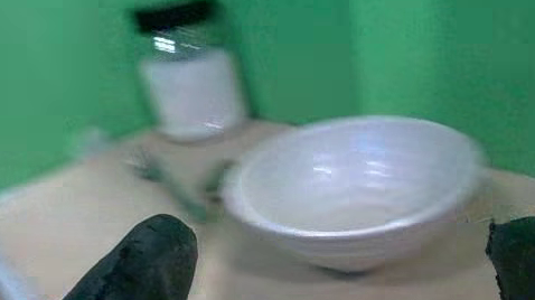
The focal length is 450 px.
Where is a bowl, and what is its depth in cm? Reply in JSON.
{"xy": [349, 194], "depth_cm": 33.7}
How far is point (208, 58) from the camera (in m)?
0.50
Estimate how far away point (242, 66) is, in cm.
54.4
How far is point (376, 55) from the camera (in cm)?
39.9
